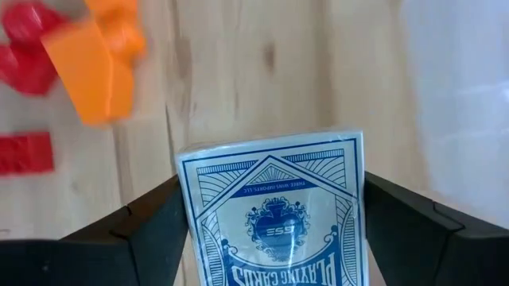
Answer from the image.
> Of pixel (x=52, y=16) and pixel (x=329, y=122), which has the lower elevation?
pixel (x=329, y=122)
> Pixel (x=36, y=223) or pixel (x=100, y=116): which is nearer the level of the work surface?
pixel (x=36, y=223)
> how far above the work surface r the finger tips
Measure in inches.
3.8
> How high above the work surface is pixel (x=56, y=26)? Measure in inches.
1.0
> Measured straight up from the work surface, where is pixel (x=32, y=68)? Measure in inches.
1.0
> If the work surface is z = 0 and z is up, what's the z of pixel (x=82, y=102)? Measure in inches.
1.2
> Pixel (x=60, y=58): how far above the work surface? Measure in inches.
1.2
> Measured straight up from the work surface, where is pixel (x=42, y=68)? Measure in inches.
0.8
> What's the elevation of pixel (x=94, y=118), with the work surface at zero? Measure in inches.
1.2
